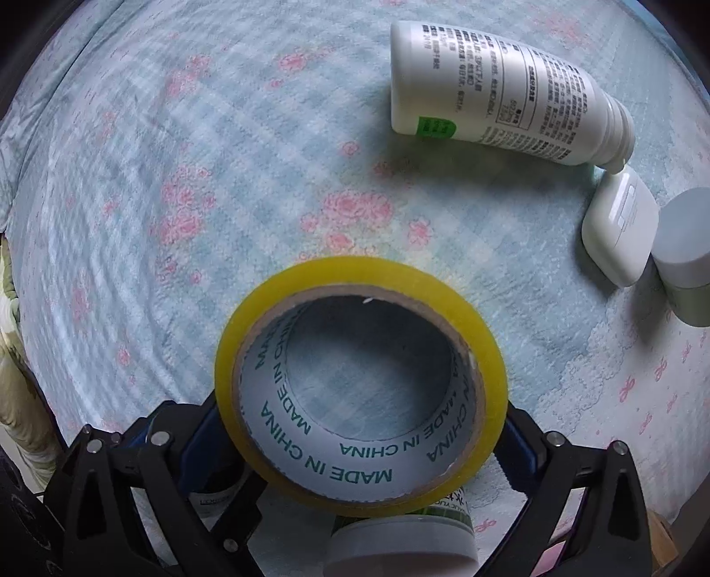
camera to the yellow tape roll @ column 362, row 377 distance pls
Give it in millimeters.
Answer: 111
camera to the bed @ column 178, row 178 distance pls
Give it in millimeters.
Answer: 110
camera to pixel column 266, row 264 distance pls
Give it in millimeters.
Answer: 110
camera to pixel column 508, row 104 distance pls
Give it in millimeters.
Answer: 58
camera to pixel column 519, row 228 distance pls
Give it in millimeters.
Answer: 94
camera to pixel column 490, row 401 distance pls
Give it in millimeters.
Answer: 66
